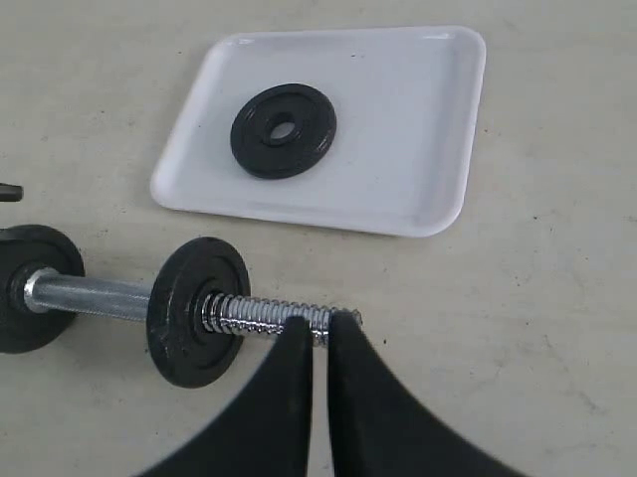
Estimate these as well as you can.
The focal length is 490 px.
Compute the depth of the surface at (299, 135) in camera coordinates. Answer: around 40 centimeters
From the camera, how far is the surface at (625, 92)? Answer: around 35 centimeters
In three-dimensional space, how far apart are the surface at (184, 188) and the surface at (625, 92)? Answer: around 34 centimeters
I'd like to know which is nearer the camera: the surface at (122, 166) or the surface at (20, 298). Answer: the surface at (20, 298)
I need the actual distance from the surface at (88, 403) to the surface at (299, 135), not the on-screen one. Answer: around 25 centimeters
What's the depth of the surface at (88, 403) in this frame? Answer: around 36 centimeters
